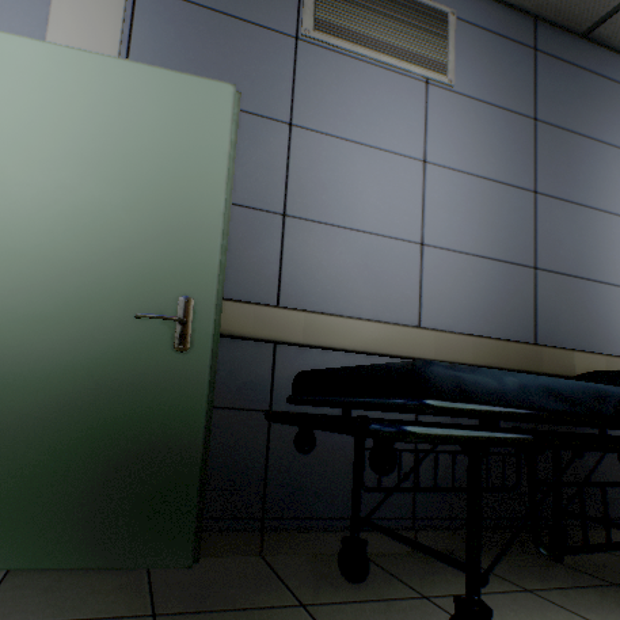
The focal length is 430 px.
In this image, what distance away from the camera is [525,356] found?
8.60ft

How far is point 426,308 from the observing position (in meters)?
2.47

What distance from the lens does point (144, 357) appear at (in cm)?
163

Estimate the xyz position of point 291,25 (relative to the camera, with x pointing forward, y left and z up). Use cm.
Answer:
(245, 12, 148)

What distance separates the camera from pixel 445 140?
2.74 meters

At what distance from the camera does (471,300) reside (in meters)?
2.61

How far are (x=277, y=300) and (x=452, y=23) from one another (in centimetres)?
208

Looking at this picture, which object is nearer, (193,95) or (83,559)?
(83,559)

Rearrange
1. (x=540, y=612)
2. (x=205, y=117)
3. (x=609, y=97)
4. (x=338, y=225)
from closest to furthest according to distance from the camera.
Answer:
(x=540, y=612)
(x=205, y=117)
(x=338, y=225)
(x=609, y=97)

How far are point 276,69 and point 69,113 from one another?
1093mm

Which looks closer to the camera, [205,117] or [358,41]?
[205,117]

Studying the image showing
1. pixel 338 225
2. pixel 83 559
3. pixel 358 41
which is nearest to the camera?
pixel 83 559

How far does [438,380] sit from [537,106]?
105 inches

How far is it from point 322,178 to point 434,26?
4.19 ft

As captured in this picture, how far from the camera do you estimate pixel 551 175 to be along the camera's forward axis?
3.04 meters

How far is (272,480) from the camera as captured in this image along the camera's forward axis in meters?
1.95

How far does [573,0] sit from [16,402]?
12.6ft

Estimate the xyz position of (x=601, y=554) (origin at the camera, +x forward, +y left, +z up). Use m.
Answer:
(2.46, -1.59, -1.36)

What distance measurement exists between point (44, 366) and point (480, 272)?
2.32 metres

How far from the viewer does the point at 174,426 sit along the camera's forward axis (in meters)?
1.61

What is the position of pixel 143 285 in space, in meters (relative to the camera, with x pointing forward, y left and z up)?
(1.68, 0.67, 0.09)

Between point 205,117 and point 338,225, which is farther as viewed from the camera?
point 338,225

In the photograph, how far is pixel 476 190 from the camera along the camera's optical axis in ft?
9.07
